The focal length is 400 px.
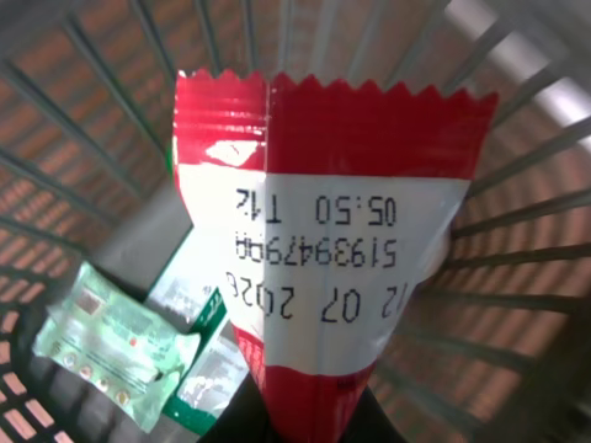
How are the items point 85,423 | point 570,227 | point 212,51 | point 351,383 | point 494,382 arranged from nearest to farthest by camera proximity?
point 351,383 < point 494,382 < point 570,227 < point 212,51 < point 85,423

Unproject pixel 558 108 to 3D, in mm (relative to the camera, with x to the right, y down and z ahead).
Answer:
(143, -62, 215)

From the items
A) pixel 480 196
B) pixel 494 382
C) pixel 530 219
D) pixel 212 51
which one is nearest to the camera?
pixel 494 382

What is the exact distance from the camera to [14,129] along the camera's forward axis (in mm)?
211

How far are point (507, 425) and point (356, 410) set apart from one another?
14.2 cm

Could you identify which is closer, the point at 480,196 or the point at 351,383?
the point at 351,383

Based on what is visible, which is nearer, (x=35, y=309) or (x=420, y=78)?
(x=420, y=78)

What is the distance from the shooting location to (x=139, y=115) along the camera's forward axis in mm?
277

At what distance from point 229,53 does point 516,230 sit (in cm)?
24.3

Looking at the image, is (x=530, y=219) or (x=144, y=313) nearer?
(x=530, y=219)

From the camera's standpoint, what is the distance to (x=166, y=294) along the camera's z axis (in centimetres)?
36.6

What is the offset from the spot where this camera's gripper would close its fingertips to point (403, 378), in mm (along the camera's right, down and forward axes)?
(69, 67, 161)

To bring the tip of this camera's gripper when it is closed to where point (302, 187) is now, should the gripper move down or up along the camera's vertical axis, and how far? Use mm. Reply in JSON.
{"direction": "up", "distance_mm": 39}

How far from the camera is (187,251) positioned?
0.377 meters

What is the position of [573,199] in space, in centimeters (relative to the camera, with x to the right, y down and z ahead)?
(16.0, -1.2, 22.7)

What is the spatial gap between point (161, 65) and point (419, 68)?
0.170m

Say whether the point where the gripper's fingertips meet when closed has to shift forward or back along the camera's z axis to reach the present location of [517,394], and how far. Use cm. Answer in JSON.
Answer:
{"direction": "forward", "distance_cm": 7.7}

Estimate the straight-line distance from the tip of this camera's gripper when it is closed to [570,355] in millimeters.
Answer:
139

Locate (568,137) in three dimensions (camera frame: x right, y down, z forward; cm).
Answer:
(15.2, -4.7, 21.9)

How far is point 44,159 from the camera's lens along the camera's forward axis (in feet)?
0.796

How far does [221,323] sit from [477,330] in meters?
0.218

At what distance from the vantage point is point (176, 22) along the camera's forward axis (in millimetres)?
240

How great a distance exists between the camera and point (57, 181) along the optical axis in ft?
0.872

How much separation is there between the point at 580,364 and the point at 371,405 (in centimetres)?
14.4

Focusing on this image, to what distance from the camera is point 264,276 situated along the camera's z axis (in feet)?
0.198

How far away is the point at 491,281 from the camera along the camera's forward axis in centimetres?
26.1

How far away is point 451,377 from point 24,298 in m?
0.339
